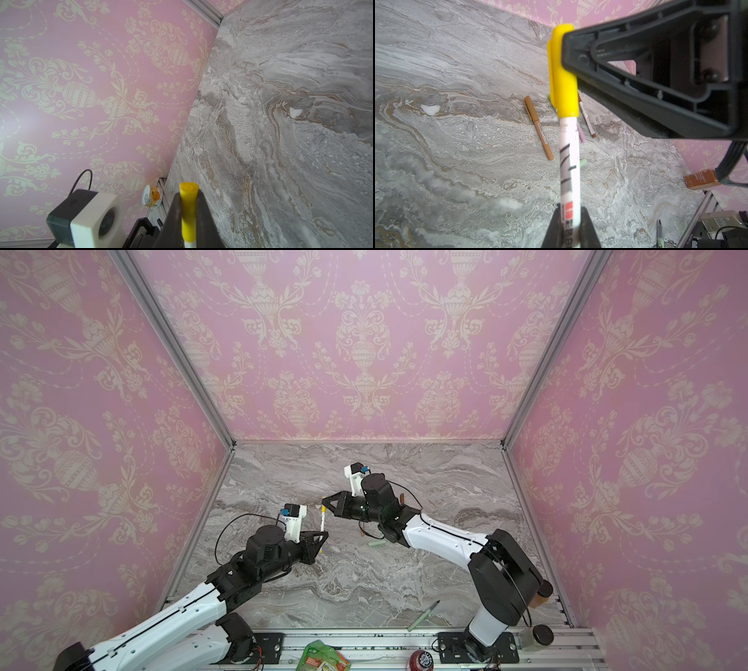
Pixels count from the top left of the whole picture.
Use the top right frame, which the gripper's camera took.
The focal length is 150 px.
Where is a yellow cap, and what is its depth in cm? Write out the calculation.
Position in the image: (563, 92)
Endpoints: (560, 24), (565, 117)
Size in pixels = √((565 - 560)² + (117 - 24)²) = 93 px
Physical size ≈ 4.3 cm
Depth = focal length × physical size / size in pixels = 150 × 4.3 / 93 = 6.9 cm
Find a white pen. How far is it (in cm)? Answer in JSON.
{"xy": [569, 160], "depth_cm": 7.1}
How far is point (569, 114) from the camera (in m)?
0.071
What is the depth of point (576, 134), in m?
0.073
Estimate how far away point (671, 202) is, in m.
0.426
